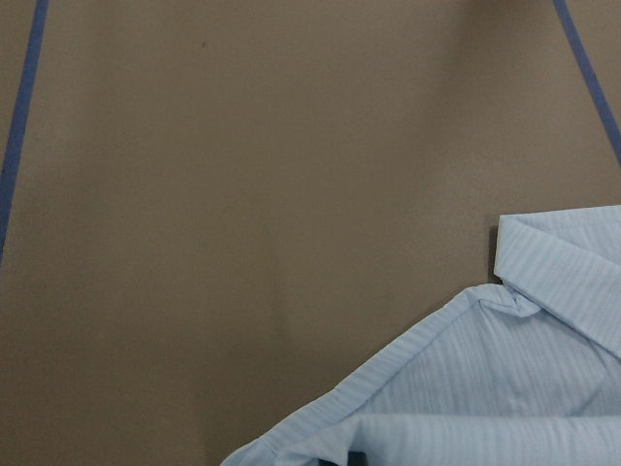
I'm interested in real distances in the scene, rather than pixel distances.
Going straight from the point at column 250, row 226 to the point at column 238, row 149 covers 2.2 in.
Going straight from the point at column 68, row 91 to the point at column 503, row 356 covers 12.6 in.
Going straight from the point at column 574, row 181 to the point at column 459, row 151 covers 3.0 in.
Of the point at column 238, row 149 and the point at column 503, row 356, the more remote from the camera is the point at column 238, row 149.
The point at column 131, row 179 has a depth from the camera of 11.1 in.
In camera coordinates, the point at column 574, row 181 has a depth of 11.5 in.
